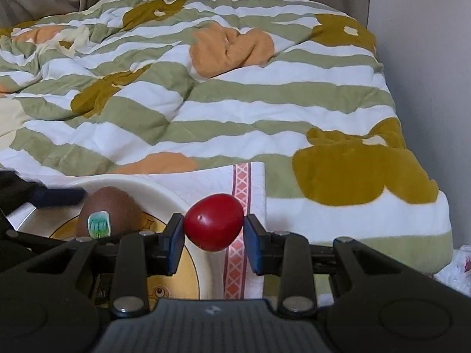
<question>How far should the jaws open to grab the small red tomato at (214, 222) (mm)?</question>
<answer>31</answer>
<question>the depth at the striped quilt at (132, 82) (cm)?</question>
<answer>63.4</answer>
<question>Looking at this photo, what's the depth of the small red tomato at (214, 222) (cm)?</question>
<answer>13.4</answer>
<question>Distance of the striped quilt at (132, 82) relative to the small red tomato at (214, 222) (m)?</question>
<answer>0.566</answer>
